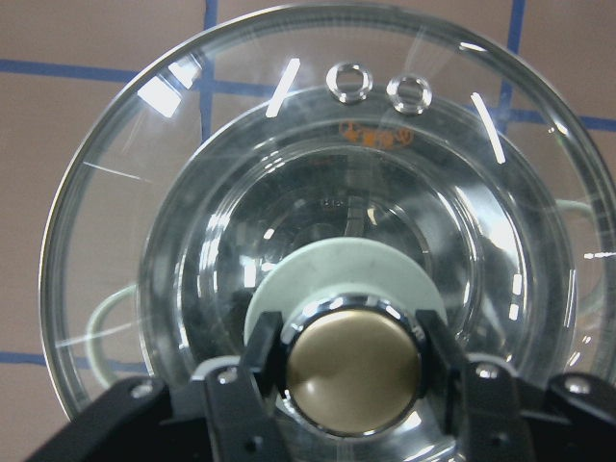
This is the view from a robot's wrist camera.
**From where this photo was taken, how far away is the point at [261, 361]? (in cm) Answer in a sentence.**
Looking through the camera, the point at [261, 361] is about 12.1 centimeters away.

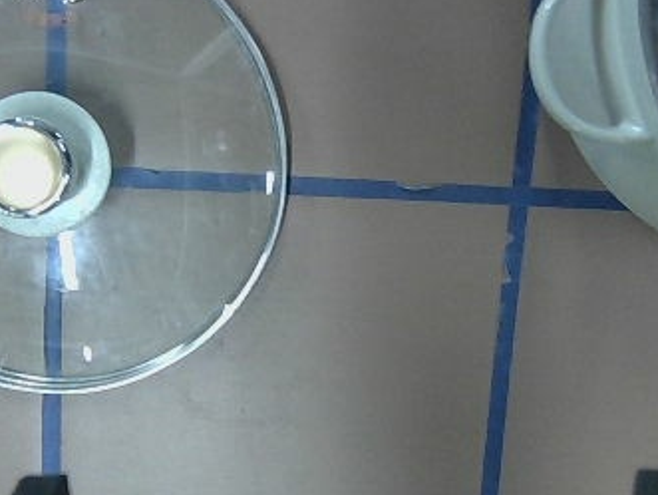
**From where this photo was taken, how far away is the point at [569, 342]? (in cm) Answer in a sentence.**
Looking through the camera, the point at [569, 342] is about 50.0 centimeters away.

